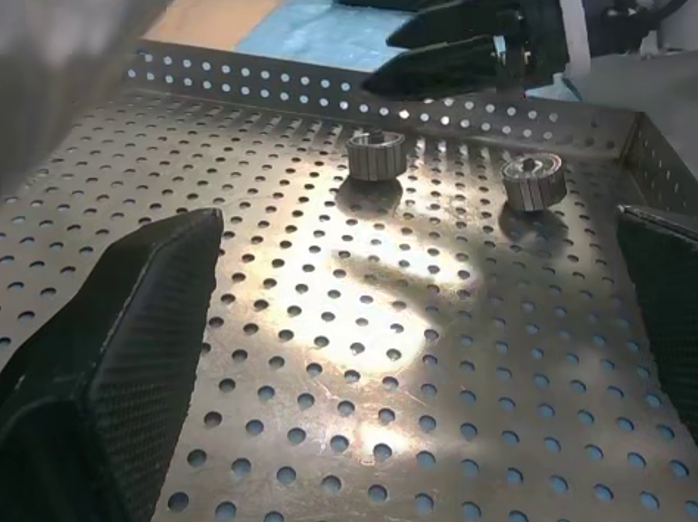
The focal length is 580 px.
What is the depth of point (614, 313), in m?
0.257
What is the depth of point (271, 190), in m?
0.333
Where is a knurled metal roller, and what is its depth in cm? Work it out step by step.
Pixel: (533, 178)
Opposite edges: (529, 153), (539, 211)
Span in the image = sqrt((539 - 529)^2 + (211 - 153)^2) = 59 px
Real span ≈ 3.6 cm
Distance = focal length * real span / span in the image = 580 * 3.6 / 59 = 35.4 cm
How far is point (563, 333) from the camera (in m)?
0.244
